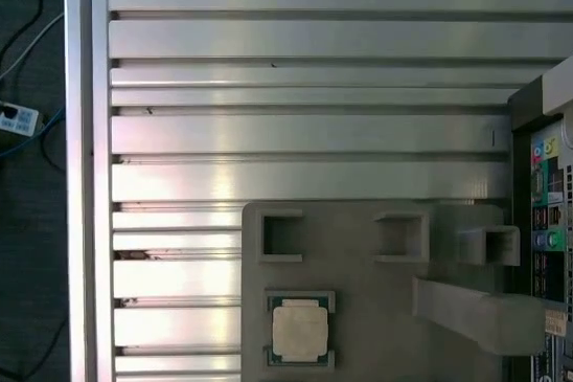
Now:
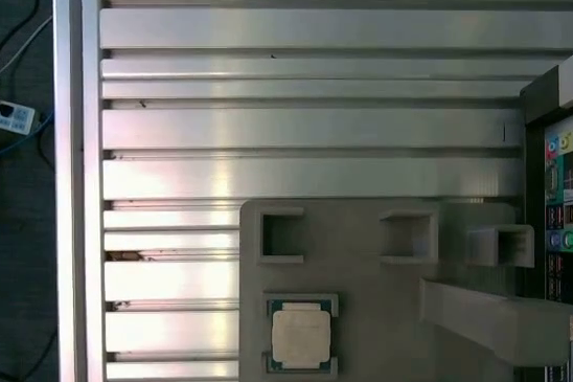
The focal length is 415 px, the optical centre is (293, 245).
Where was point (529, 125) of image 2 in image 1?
[516, 131]
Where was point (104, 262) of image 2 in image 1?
[113, 261]
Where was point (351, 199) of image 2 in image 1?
[348, 201]
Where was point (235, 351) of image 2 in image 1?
[237, 345]
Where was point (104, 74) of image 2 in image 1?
[113, 83]
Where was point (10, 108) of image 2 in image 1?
[15, 110]
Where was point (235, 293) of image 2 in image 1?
[237, 290]
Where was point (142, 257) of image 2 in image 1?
[149, 256]
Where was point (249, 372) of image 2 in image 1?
[250, 365]
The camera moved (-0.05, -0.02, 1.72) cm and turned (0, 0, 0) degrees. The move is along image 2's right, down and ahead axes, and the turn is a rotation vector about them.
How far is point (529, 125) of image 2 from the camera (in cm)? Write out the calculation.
Same point in image 1: (516, 131)
Lens distortion: small
With the camera's turn undone = (516, 131) rotated by (0, 0, 0) degrees = (516, 131)
Disparity in x = 516 - 529 = -13 px
Pixels from centre = 516 - 293 = 223 px
Depth = (focal length * move right - pixels from centre * move ahead) / disparity = (415 * (-0.05) - 223 * 1.72) / (-13) = (-20.75 - 383.56) / (-13) = -404.31 / (-13) = 31.1 cm
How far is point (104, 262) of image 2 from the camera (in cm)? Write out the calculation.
Same point in image 1: (113, 261)
Lens distortion: small
With the camera's turn undone = (113, 261) rotated by (0, 0, 0) degrees = (113, 261)
Disparity in x = 113 - 104 = 9 px, too small to triangulate
Depth by eye ≈ 32.5 cm
